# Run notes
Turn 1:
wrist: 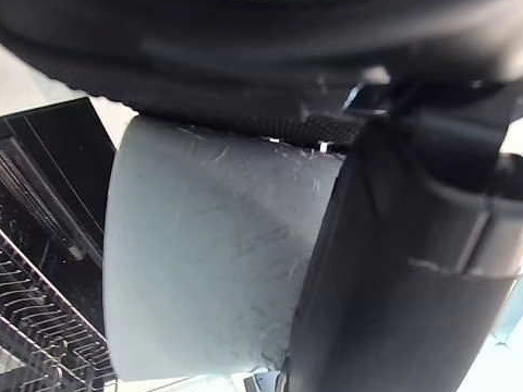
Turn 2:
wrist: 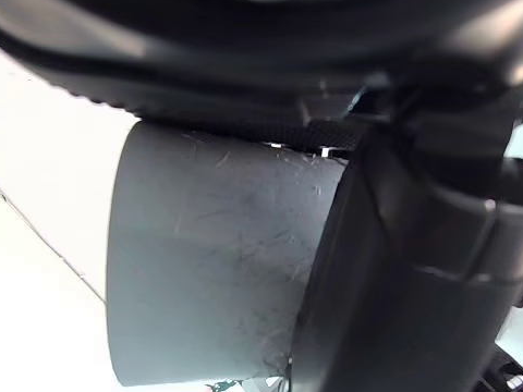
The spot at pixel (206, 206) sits 7.6 cm from the camera.
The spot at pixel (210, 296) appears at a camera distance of 7.5 cm.
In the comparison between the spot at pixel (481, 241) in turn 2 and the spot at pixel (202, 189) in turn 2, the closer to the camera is the spot at pixel (481, 241) in turn 2.
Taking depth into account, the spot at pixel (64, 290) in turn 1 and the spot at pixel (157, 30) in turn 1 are 71.7 cm apart.
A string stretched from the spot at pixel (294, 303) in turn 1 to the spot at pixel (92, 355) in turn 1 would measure 83.4 cm.
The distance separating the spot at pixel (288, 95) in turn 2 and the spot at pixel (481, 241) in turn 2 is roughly 3.6 cm.
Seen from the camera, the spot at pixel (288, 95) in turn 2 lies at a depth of 5.3 cm.
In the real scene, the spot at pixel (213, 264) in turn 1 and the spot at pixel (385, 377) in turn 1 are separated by 4.3 cm, point to point.
